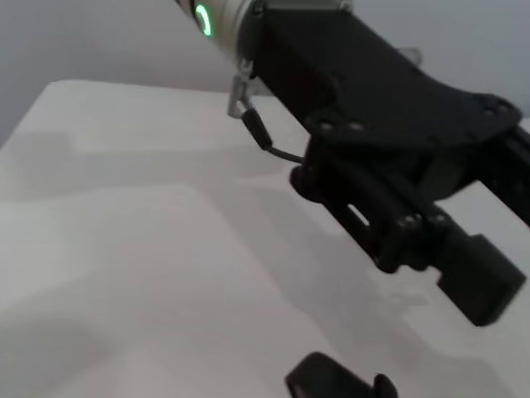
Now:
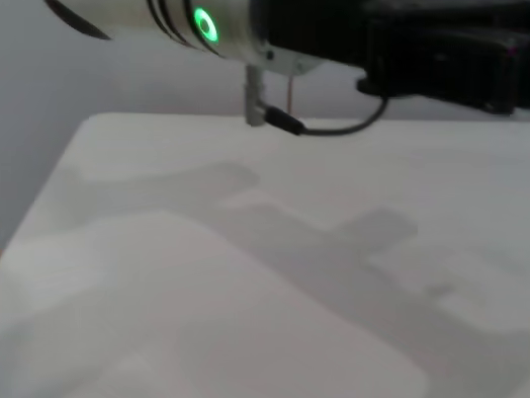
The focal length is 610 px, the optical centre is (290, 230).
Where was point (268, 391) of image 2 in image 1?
[224, 345]
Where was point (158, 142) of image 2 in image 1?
[123, 110]
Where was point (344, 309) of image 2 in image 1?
[300, 274]
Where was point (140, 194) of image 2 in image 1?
[103, 159]
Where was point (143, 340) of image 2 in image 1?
[101, 294]
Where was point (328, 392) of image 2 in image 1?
[281, 348]
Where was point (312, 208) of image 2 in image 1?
[274, 180]
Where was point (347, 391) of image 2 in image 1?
[299, 347]
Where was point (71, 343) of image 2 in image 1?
[29, 294]
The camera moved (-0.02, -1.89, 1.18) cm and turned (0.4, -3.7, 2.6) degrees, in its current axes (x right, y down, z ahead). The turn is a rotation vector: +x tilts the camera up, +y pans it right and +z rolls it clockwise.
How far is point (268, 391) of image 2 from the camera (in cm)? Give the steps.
In image 1: (224, 345)
Lens distortion: small
Corrected for the turn = (224, 345) rotated by (-0.4, 3.7, -2.6) degrees = (269, 351)
Shift in y = 351 − 391 = -40 px
Pixels from centre = 351 − 230 = 121 px
Depth = (focal length × move down − pixels from centre × move ahead) ÷ shift = (610 × (-1.89) − 121 × 1.18) ÷ (-40) = (-1152.9 − 142.78) ÷ (-40) = -1295.68 ÷ (-40) = 32.4 cm
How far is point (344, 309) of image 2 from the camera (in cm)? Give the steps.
In image 1: (300, 274)
Lens distortion: small
Corrected for the turn = (300, 274) rotated by (-0.4, 3.7, -2.6) degrees = (342, 277)
Shift in y = 277 − 309 = -32 px
Pixels from centre = 277 − 230 = 47 px
Depth = (focal length × move down − pixels from centre × move ahead) ÷ shift = (610 × (-1.89) − 47 × 1.18) ÷ (-32) = (-1152.9 − 55.46) ÷ (-32) = -1208.36 ÷ (-32) = 37.8 cm
